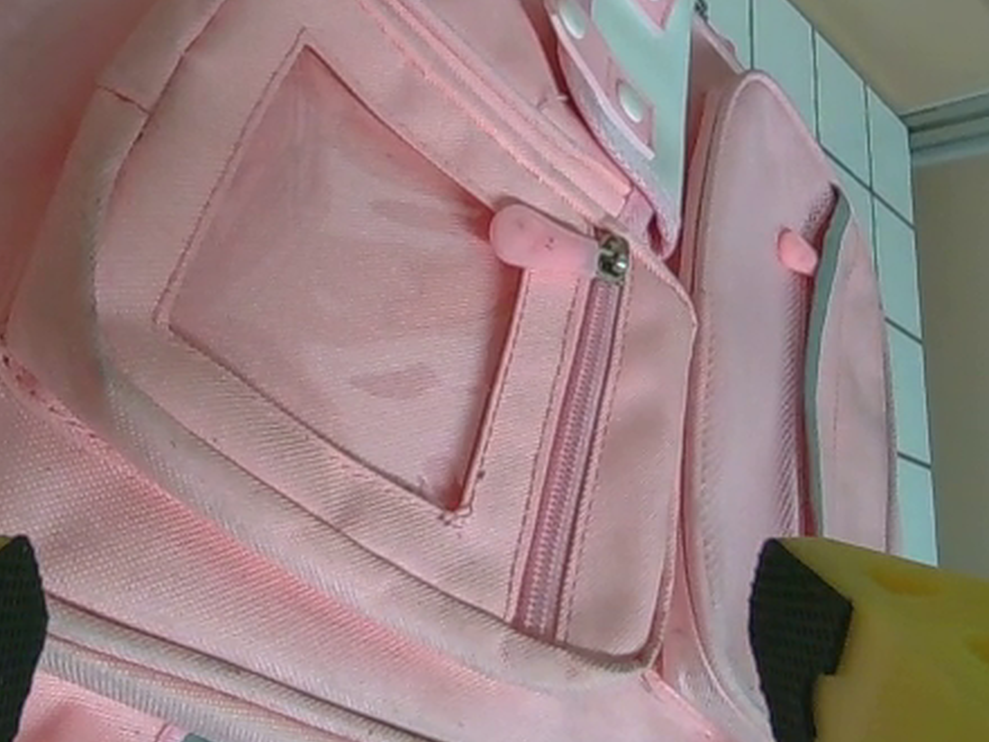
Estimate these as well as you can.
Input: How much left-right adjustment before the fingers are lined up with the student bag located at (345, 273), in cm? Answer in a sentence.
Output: Taken left-right from the claw, the student bag located at (345, 273) is located 1 cm to the left.
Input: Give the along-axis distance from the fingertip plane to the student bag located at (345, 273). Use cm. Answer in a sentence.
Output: The forward distance from the fingertips along the gripper's axis to the student bag located at (345, 273) is 9 cm.
